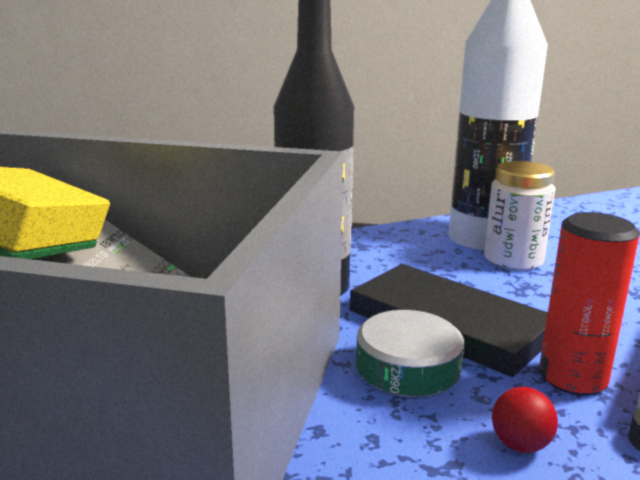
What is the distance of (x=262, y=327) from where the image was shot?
336 millimetres

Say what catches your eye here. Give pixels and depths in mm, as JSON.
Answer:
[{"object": "jar", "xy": [519, 215], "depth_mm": 683}, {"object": "sponge", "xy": [46, 215], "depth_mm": 402}]

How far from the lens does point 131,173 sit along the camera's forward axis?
546 mm

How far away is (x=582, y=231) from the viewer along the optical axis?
1.495 feet

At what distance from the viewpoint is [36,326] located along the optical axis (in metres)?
0.306

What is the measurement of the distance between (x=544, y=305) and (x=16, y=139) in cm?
51.3

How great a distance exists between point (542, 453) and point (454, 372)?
0.087m

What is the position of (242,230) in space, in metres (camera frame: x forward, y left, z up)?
(0.541, 0.065, 0.008)

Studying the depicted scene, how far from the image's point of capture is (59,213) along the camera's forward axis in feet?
1.367

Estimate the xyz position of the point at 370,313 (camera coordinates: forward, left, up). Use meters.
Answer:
(0.605, -0.047, -0.069)

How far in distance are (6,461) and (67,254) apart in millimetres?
185

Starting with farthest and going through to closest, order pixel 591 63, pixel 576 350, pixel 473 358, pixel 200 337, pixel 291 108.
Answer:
pixel 591 63 → pixel 291 108 → pixel 473 358 → pixel 576 350 → pixel 200 337

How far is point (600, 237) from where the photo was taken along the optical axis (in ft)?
1.471

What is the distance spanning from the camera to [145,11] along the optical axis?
2.970 meters

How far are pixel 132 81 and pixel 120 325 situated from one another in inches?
119.40

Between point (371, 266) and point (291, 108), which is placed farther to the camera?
point (371, 266)

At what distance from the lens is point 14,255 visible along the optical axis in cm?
38.5

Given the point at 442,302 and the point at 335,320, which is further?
the point at 442,302
